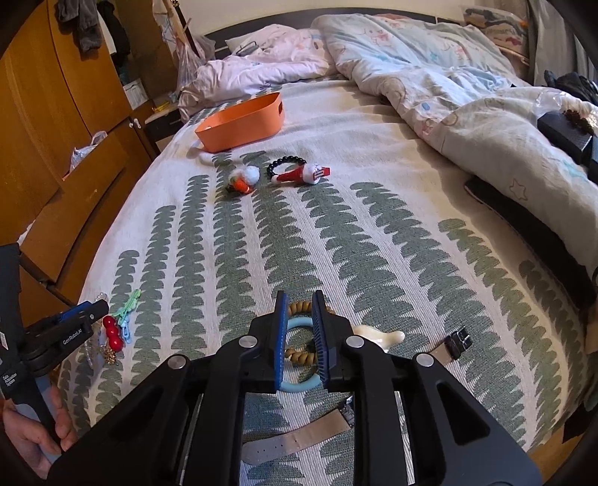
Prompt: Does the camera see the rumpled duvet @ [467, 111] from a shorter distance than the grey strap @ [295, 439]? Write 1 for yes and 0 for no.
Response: 0

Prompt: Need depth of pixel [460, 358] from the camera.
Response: about 132 millimetres

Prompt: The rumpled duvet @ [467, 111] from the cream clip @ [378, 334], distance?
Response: about 351 millimetres

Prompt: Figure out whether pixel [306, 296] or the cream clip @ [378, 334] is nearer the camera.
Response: the cream clip @ [378, 334]

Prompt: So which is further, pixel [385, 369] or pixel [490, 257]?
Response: pixel [490, 257]

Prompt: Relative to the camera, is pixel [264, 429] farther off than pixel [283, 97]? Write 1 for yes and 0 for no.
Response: 0

